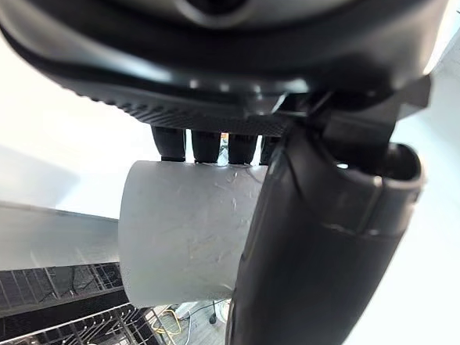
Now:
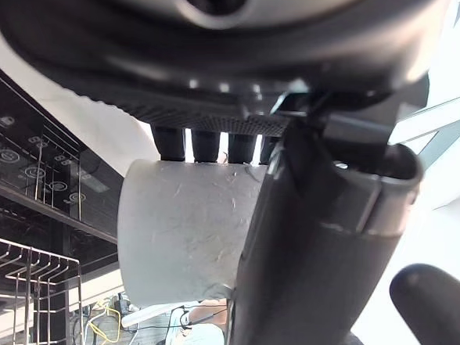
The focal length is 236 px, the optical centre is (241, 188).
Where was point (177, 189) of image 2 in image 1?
moved
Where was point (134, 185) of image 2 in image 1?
moved
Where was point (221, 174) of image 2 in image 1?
moved
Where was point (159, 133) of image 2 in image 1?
on the gripper
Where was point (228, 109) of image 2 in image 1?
on the gripper
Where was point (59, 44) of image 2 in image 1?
on the gripper
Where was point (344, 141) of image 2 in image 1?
on the gripper
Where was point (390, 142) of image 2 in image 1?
on the gripper
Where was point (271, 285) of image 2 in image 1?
on the gripper
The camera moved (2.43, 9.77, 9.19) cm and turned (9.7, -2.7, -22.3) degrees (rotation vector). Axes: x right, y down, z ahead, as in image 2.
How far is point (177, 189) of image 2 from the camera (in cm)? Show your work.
Same point in image 1: it moved, so can't triangulate
Depth by eye ≈ 10.5 cm
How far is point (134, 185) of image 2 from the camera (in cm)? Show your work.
Same point in image 1: it moved, so can't triangulate
Depth by eye ≈ 10.1 cm
